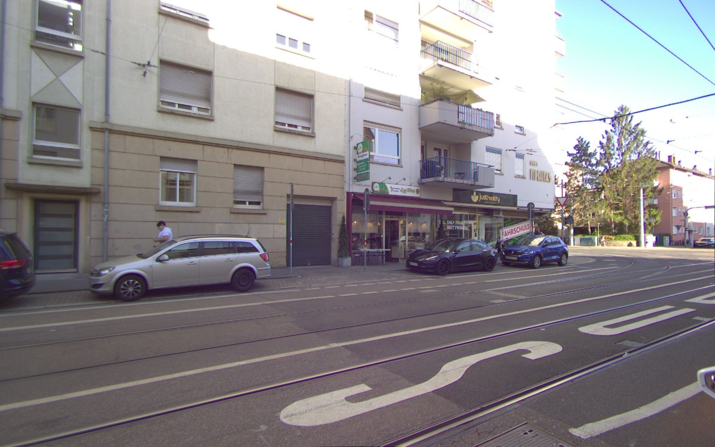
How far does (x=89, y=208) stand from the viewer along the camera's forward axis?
454 inches

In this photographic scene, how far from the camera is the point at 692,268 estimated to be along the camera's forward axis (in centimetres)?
1513

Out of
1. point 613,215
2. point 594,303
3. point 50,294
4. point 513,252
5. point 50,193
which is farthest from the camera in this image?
point 613,215

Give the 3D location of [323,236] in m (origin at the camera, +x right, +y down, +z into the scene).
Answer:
(-1.67, 0.46, 16.45)

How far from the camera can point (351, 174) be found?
16.9 meters

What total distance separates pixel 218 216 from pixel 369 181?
278 inches

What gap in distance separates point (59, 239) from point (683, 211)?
3260 inches

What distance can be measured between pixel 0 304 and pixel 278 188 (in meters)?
8.85

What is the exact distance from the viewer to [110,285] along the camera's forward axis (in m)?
8.71

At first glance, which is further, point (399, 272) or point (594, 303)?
point (399, 272)

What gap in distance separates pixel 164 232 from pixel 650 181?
70.6 metres

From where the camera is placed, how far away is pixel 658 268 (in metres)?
14.9

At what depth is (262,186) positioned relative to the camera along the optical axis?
47.8 ft

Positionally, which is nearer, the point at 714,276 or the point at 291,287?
the point at 291,287

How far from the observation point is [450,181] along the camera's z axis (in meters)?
19.5

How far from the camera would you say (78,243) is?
11.3 m

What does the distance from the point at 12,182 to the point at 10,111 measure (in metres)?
1.96

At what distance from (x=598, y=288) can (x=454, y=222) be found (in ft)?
55.9

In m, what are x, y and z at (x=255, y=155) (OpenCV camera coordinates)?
(-4.10, -2.68, 14.39)

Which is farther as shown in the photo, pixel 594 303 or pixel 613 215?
pixel 613 215

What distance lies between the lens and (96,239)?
38.0 ft

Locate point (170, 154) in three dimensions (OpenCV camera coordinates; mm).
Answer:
(-6605, -2423, 12790)

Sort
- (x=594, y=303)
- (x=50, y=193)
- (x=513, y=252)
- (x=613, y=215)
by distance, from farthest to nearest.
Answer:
(x=613, y=215) → (x=513, y=252) → (x=50, y=193) → (x=594, y=303)
